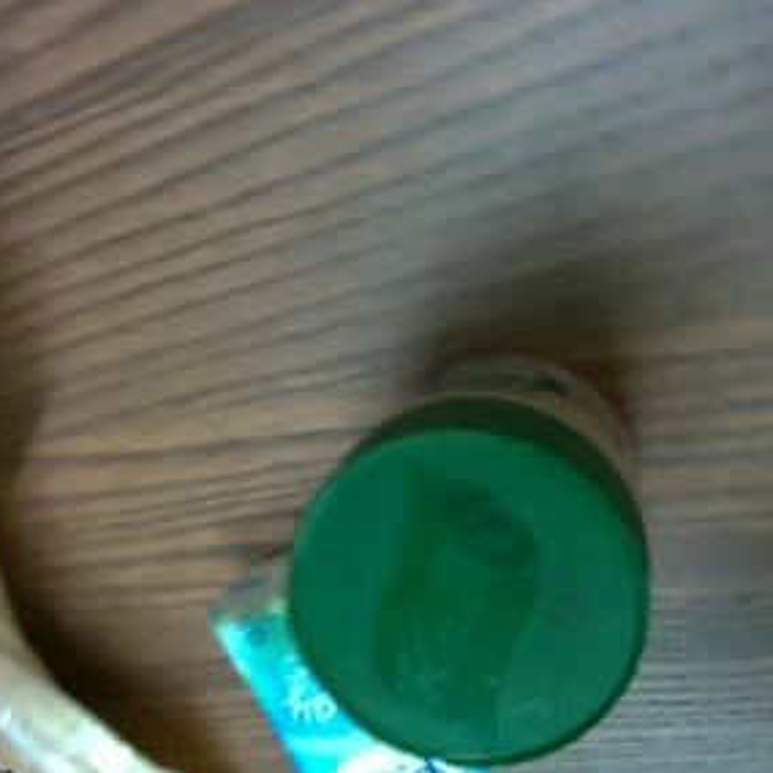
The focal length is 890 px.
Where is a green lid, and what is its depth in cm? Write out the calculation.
Pixel: (472, 559)
Edge pixels: (469, 398), (469, 763)
Apparent size = 763 - 398 = 365 px
Real size ≈ 6.8 cm
Distance = focal length × real size / apparent size = 890 × 6.8 / 365 = 16.6 cm
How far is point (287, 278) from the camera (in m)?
0.230
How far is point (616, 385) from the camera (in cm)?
22.5
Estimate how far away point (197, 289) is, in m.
0.234
